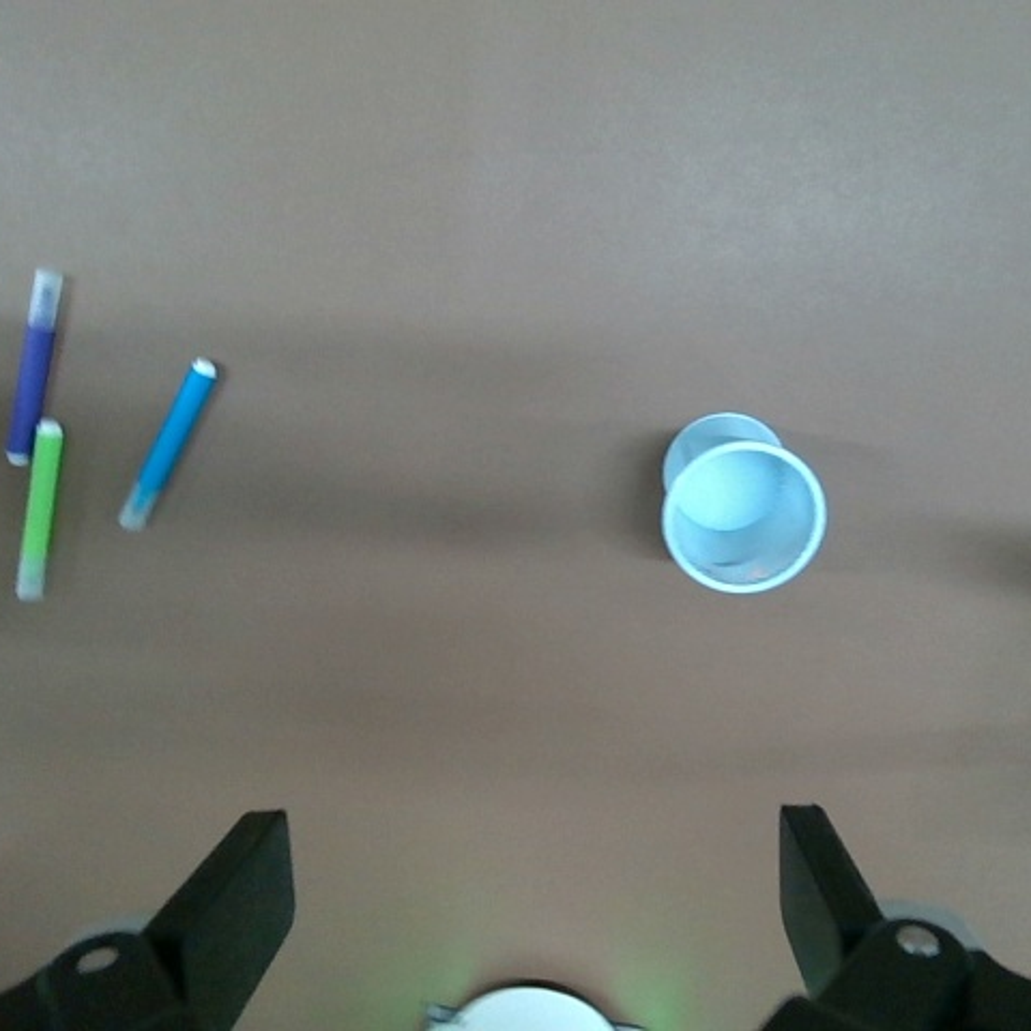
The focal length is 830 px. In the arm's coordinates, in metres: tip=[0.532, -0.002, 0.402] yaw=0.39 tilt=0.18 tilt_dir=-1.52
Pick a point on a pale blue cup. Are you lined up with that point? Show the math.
Pale blue cup: pixel (742, 512)
Where the gripper would land: (604, 436)
Gap right in the image: about 0.092 m
Gap up in the image: about -0.051 m
Image right, in the arm's axes = (cos(yaw), sin(yaw)) = (cos(0.39), sin(0.39)) = (0.925, 0.380)
Image up, in the arm's axes = (-sin(yaw), cos(yaw)) = (-0.380, 0.925)
Move = gap right * image right + gap up * image up = 0.092 * (0.925, 0.380) + (-0.051) * (-0.380, 0.925) = (0.104, -0.012) m
New position = tip + move = (0.532, -0.002) + (0.104, -0.012) = (0.636, -0.014) m
Distance to move = sqrt(0.104^2 + (-0.012)^2) = 0.105 m
Lined up (within 0.02 m)? 0.105 >= 0.02, so no
